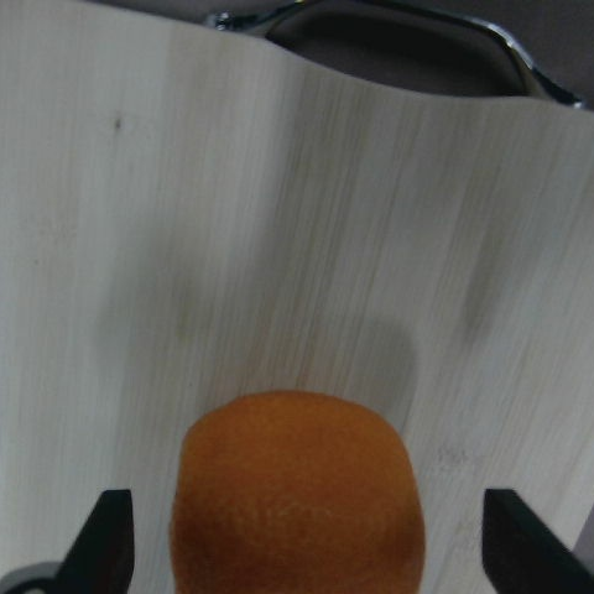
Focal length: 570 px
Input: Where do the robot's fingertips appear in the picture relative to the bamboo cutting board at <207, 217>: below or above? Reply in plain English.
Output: In the picture, the robot's fingertips are below the bamboo cutting board at <207, 217>.
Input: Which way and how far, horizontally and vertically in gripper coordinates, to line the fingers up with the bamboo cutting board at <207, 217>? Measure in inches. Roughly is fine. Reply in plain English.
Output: The in-plane displacement from the gripper axis to the bamboo cutting board at <207, 217> amounts to 1 in to the left and 3 in up.
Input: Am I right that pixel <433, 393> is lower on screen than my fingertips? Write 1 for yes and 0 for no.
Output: 0.
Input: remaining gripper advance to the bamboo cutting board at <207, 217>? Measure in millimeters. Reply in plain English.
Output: The forward offset of the bamboo cutting board at <207, 217> from the gripper's fingertips along the approach axis is 8 mm.
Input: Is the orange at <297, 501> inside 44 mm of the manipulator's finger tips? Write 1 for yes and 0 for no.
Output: 1
